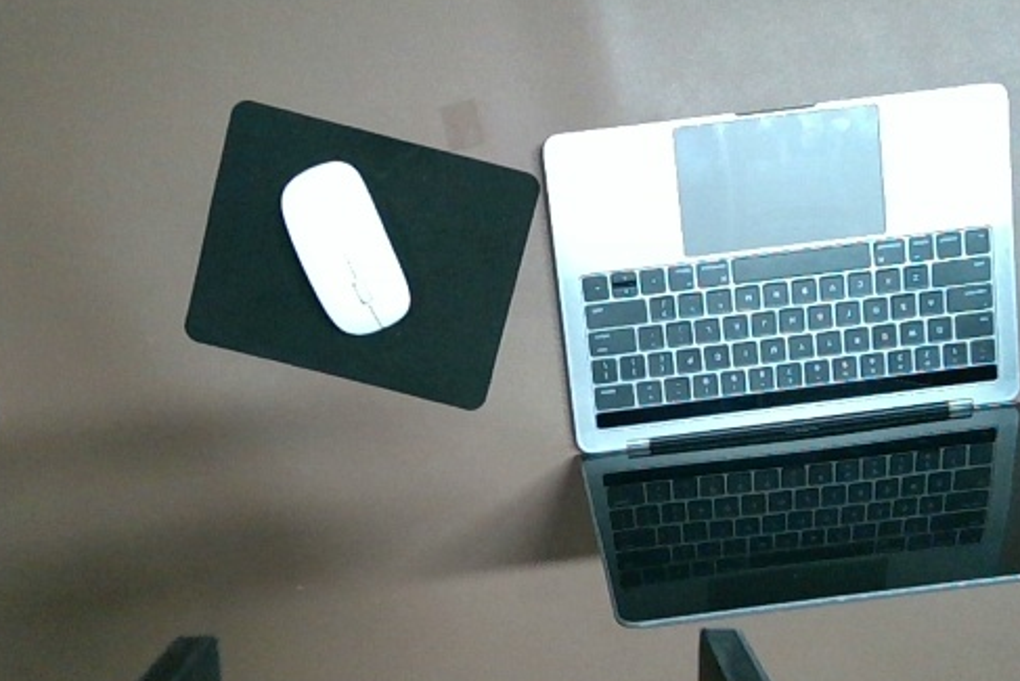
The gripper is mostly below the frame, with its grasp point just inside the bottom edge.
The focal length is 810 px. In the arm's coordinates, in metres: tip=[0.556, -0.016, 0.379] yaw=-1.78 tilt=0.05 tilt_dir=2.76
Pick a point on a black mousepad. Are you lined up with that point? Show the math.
Black mousepad: at (463, 273)
Spot straight below the gripper: (505, 360)
Error right in the picture ≈ -0.026 m
Error up in the picture ≈ 0.059 m
Picture right, in the arm's axes = (cos(yaw), sin(yaw)) = (cos(-1.78), sin(-1.78)) = (-0.208, -0.978)
Picture up, in the arm's axes = (-sin(yaw), cos(yaw)) = (0.978, -0.208)
Move = error right × picture right + error up × picture up = -0.026 × (-0.208, -0.978) + 0.059 × (0.978, -0.208) = (0.063, 0.013) m
Goal = tip + move = (0.556, -0.016) + (0.063, 0.013) = (0.619, -0.003) m
Length of the move = √(0.063² + 0.013²) = 0.064 m
Lined up (within 0.02 m)? 0.064 ≥ 0.02, so no
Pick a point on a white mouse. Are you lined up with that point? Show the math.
White mouse: at (348, 246)
Spot straight below the gripper: (505, 360)
Error right in the picture ≈ -0.096 m
Error up in the picture ≈ 0.079 m
Picture right, in the arm's axes = (cos(yaw), sin(yaw)) = (cos(-1.78), sin(-1.78)) = (-0.208, -0.978)
Picture up, in the arm's axes = (-sin(yaw), cos(yaw)) = (0.978, -0.208)
Move = error right × picture right + error up × picture up = -0.096 × (-0.208, -0.978) + 0.079 × (0.978, -0.208) = (0.097, 0.077) m
Goal = tip + move = (0.556, -0.016) + (0.097, 0.077) = (0.653, 0.061) m
Length of the move = √(0.097² + 0.077²) = 0.124 m
Lined up (within 0.02 m)? 0.124 ≥ 0.02, so no
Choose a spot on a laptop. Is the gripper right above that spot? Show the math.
Laptop: at (782, 283)
Spot straight below the gripper: (505, 360)
Error right in the picture ≈ 0.184 m
Error up in the picture ≈ 0.048 m
Picture right, in the arm's axes = (cos(yaw), sin(yaw)) = (cos(-1.78), sin(-1.78)) = (-0.208, -0.978)
Picture up, in the arm's axes = (-sin(yaw), cos(yaw)) = (0.978, -0.208)
Move = error right × picture right + error up × picture up = 0.184 × (-0.208, -0.978) + 0.048 × (0.978, -0.208) = (0.009, -0.190) m
Goal = tip + move = (0.556, -0.016) + (0.009, -0.190) = (0.565, -0.206) m
Length of the move = √(0.009² + (-0.190)²) = 0.190 m
Lined up (within 0.02 m)? 0.190 ≥ 0.02, so no
